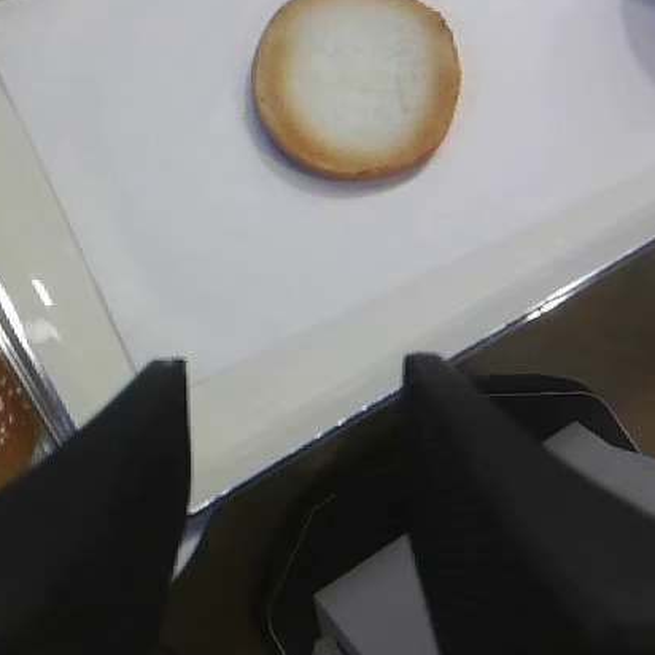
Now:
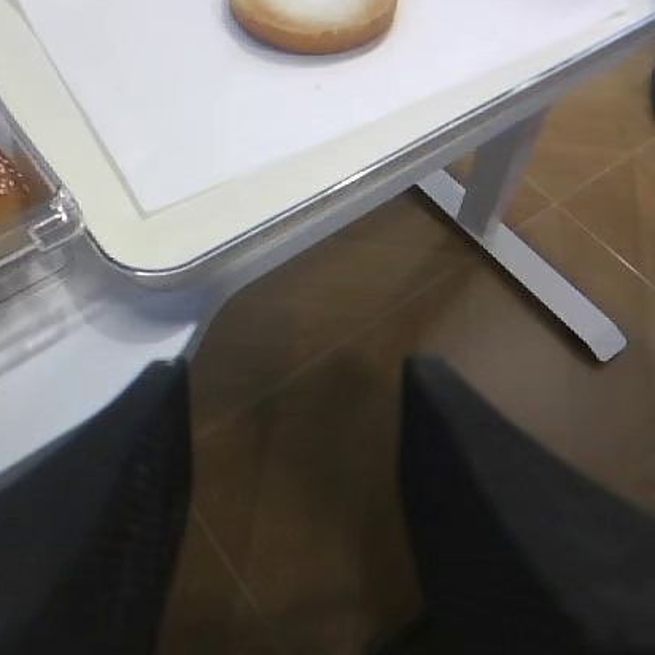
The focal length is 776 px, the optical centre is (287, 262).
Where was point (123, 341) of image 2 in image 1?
hidden
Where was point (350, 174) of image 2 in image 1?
[371, 358]
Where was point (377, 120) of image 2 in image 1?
[408, 283]
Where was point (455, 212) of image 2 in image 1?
hidden
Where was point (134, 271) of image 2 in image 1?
hidden
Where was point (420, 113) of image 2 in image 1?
[457, 278]
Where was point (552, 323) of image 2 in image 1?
hidden
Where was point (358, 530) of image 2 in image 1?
hidden
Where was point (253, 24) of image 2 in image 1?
[281, 145]
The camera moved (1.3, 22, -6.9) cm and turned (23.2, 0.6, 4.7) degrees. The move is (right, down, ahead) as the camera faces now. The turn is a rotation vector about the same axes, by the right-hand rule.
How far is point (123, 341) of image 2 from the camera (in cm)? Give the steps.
Same point in image 1: hidden, so can't triangulate
Depth ~ 32.7 cm
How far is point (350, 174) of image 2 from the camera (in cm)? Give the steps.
Same point in image 1: (371, 358)
Lens distortion: small
Without the rotation = (371, 358) rotated by (-23.2, -0.6, -4.7) degrees = (397, 705)
Disparity in y = 705 - 174 = 531 px
Pixels from centre = 705 - 262 = 443 px
Depth = (focal length * move down - pixels from centre * move ahead) / disparity = (776 * 22 - 443 * (-6.9)) / 531 = (17072 - (-3056.7)) / 531 = 20128.7 / 531 = 37.9 cm
